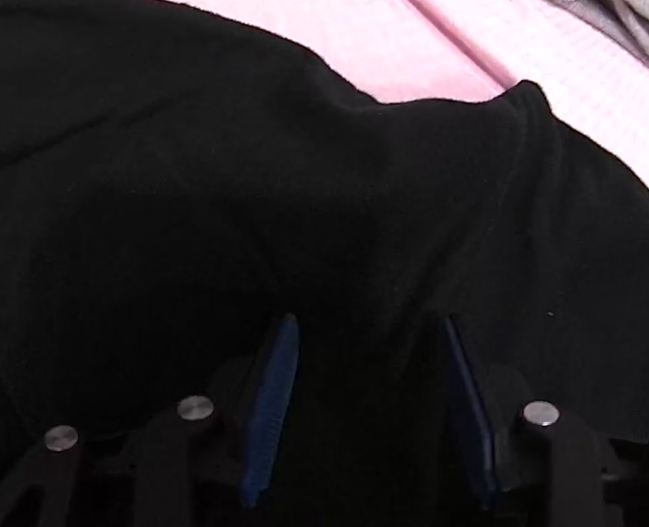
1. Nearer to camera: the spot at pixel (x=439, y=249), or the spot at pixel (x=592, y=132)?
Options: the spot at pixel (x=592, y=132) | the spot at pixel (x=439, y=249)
the spot at pixel (x=439, y=249)
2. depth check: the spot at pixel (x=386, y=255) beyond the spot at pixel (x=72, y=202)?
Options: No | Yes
Yes
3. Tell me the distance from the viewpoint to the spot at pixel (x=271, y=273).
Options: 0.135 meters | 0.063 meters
0.135 meters
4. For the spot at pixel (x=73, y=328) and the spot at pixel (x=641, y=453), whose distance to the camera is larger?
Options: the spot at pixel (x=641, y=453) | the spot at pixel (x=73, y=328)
the spot at pixel (x=73, y=328)
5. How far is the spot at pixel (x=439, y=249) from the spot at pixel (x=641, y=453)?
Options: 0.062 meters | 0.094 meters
0.094 meters
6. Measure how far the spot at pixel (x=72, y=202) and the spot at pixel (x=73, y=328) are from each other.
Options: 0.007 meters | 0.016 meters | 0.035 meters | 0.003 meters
0.035 meters
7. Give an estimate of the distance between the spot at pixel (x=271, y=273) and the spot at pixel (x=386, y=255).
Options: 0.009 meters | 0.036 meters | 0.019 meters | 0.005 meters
0.036 meters
